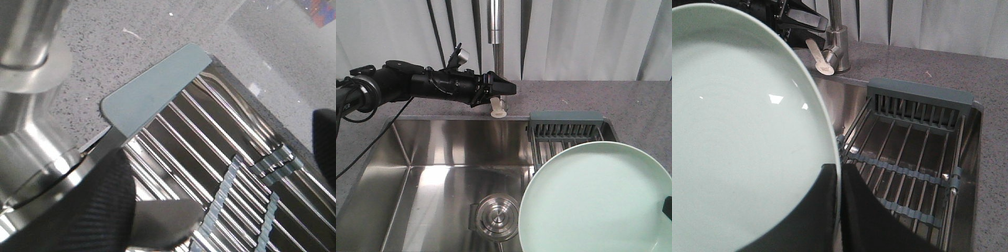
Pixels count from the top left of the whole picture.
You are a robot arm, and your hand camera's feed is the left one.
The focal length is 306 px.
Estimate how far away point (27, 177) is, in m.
0.123
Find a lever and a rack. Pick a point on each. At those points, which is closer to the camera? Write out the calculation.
Lever: at (171, 221), depth ≈ 10.8 cm
Rack: at (249, 158), depth ≈ 38.4 cm
Depths: 10.8 < 38.4
Answer: lever
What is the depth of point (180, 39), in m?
0.358
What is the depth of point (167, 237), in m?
0.103
